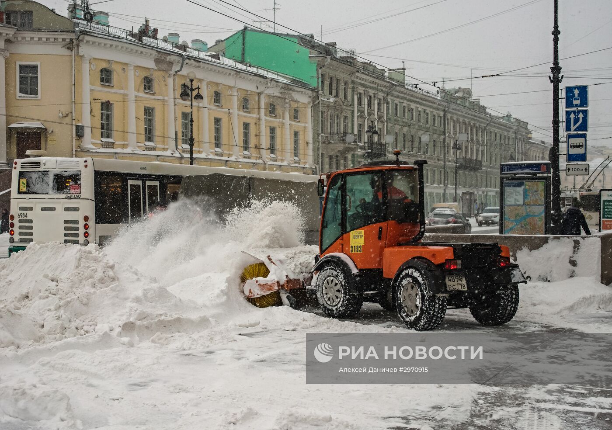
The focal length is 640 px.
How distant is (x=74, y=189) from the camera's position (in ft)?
56.4

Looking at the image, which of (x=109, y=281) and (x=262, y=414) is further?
(x=109, y=281)

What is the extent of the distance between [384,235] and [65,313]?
14.9 feet

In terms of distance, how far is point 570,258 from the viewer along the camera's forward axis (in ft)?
38.6

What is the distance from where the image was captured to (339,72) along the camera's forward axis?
54438 millimetres

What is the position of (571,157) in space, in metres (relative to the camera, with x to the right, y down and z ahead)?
(7.77, -1.67, 18.78)

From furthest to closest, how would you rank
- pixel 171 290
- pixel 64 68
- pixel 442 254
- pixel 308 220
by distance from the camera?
pixel 64 68 > pixel 308 220 > pixel 171 290 > pixel 442 254

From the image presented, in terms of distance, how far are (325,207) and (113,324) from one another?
395 centimetres

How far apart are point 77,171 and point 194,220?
3519 mm

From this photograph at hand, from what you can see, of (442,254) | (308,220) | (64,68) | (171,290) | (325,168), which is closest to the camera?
(442,254)

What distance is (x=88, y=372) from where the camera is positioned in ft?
20.3

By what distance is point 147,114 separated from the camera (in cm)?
3775

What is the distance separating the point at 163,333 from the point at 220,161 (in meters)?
34.4

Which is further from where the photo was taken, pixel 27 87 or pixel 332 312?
pixel 27 87

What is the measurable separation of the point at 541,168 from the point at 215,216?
337 inches

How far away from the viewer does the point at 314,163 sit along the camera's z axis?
52000 mm

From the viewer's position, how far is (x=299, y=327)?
29.4ft

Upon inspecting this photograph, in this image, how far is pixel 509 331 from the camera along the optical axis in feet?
29.4

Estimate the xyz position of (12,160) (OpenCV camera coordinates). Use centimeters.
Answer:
(-1525, -283, 3331)

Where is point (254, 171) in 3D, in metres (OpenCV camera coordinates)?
(-1.80, -1.54, 22.45)

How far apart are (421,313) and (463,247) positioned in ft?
3.59

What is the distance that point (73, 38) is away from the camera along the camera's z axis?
110ft

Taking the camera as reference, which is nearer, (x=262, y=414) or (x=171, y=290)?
(x=262, y=414)
